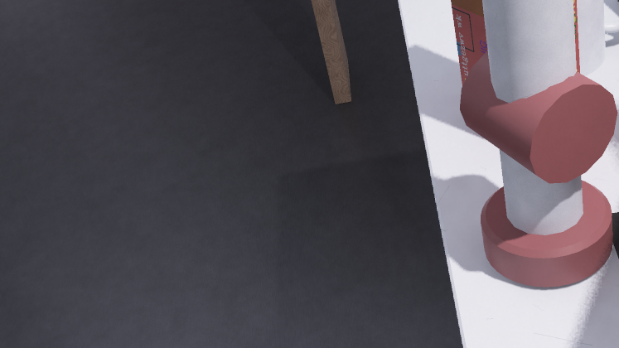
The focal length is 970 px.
How far away from the viewer does the point at (615, 181) sit? I need it in cm. Just the number.

74

Work out how far the point at (370, 228) is from the camera's viewpoint. I need it in cm. Just the number.

202

Where along the depth axis is the point at (303, 2), counting from the camera? I need it in cm. Just the number.

291

Please tell me the depth of the point at (131, 224) as seen from the camera. I need it in cm. Just the number.

220

How far is the point at (370, 228) to the point at (34, 161)? I need it in cm. Just the number.

98

how far away is the point at (205, 326) from the camera in this shot
I need it in cm. Just the number.

189

How far is the point at (34, 161) from where the picture was taken? I need it in cm. Just the number.

251

